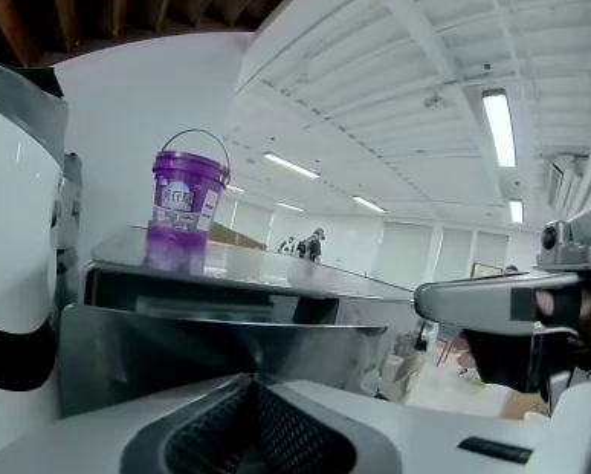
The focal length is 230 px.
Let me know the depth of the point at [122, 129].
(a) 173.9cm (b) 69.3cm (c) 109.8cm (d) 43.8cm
(c) 109.8cm
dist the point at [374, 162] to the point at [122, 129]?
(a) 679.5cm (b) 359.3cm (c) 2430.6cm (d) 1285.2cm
(b) 359.3cm
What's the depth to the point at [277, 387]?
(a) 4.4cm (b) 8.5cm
(b) 8.5cm
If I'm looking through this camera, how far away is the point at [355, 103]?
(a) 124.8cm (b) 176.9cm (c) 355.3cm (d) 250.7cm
(d) 250.7cm
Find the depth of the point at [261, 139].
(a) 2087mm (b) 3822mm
(b) 3822mm
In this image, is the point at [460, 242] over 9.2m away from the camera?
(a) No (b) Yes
(a) No
